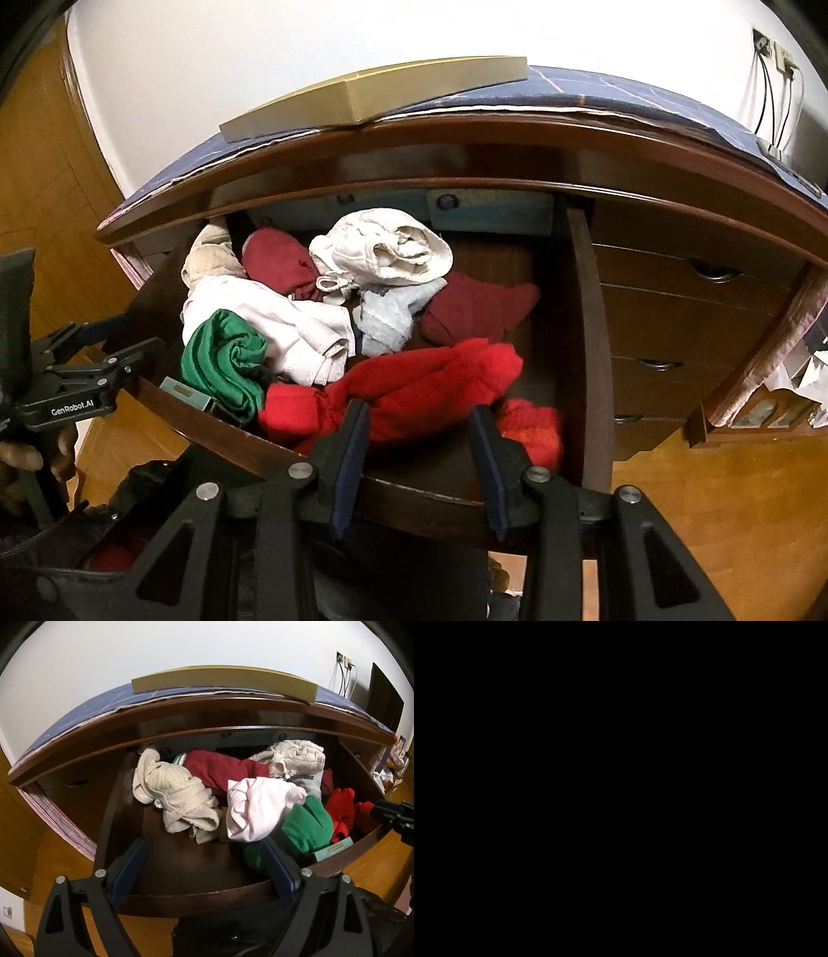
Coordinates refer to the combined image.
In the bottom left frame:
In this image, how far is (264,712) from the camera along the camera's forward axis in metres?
0.162

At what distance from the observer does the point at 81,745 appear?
16.3 centimetres

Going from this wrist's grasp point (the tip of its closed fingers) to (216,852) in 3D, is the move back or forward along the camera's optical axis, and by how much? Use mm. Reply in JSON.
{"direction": "forward", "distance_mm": 35}

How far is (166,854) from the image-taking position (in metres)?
0.166

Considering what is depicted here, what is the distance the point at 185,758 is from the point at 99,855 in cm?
17.2

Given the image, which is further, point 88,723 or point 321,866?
point 88,723

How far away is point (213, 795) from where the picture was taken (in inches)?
8.41

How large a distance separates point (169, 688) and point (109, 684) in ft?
1.805

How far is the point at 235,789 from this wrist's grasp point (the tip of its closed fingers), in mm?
49

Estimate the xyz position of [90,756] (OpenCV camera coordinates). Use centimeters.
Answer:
(-15.9, -5.5, 18.1)

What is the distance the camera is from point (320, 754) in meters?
0.168

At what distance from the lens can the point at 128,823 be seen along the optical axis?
157mm

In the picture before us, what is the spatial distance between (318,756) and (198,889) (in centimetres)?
22.2

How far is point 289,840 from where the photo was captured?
110 mm

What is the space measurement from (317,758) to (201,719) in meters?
0.160

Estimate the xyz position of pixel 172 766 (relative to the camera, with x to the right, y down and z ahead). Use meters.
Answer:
(-0.034, -0.033, 0.179)

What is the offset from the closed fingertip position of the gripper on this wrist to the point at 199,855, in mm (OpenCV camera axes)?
(-3, 31, 33)

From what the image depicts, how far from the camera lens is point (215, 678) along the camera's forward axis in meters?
0.156

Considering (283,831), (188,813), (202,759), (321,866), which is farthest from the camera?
(202,759)

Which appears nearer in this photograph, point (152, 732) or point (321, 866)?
point (321, 866)

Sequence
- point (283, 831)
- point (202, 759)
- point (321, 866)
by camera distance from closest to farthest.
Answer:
point (321, 866)
point (283, 831)
point (202, 759)

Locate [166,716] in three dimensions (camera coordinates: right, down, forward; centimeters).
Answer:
(-3.9, -8.9, 15.9)

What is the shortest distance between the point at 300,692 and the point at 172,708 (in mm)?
161

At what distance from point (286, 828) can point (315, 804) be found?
3.4 cm

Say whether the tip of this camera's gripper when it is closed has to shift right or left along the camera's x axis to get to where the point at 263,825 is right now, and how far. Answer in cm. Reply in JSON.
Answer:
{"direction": "right", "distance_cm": 5.1}

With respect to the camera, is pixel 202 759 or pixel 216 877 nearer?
pixel 216 877

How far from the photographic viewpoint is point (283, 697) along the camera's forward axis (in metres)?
0.153
